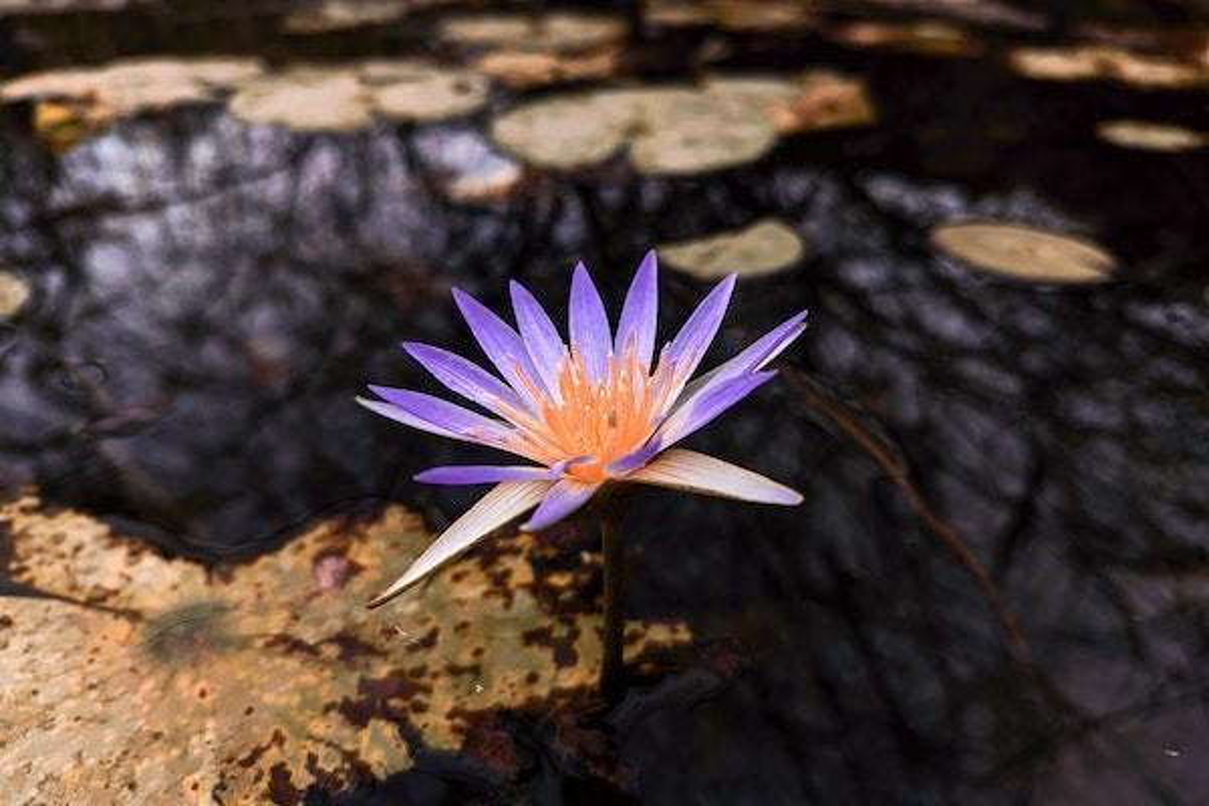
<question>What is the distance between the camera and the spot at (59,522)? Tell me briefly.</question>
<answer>In camera coordinates, the spot at (59,522) has a depth of 418 millimeters.</answer>
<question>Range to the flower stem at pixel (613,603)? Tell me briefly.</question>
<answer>From the viewpoint of this photo, the flower stem at pixel (613,603) is 338 millimeters away.</answer>
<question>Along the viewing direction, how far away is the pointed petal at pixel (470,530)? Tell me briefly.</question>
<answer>In camera coordinates, the pointed petal at pixel (470,530) has a depth of 303 millimeters.</answer>
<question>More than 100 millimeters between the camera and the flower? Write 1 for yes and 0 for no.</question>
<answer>1</answer>
